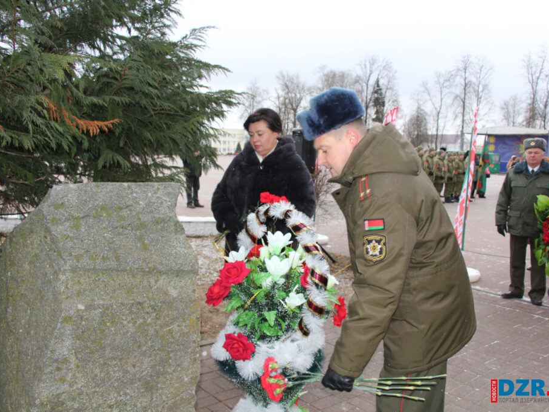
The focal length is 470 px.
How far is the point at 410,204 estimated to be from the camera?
1.93m

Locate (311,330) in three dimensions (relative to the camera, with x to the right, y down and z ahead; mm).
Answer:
(197, 655, 2453)

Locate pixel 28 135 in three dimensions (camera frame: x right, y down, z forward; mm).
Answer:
(-1638, -469, 3164)

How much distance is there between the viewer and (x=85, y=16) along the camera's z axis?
12.5ft

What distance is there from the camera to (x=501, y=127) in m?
37.5

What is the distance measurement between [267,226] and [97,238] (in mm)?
1562

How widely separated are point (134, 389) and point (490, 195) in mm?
22052

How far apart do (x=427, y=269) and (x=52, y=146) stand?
277 centimetres

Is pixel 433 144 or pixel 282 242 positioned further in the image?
pixel 433 144

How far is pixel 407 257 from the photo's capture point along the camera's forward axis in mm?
1881

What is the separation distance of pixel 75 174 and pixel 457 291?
3.35 metres

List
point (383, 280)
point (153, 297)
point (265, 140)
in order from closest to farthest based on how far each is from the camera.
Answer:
point (383, 280) → point (153, 297) → point (265, 140)

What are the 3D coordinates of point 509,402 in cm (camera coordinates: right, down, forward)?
(184, 154, 362)

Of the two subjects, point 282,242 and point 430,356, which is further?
point 282,242

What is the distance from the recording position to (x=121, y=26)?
409 cm

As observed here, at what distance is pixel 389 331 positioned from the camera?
2.17m

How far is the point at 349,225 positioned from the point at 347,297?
4299 mm

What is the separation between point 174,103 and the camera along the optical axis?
4.24m

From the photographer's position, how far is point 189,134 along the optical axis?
13.9ft

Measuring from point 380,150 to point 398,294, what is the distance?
617 millimetres

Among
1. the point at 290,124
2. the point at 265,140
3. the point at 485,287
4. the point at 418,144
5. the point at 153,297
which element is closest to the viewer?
the point at 153,297

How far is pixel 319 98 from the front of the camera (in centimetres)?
218
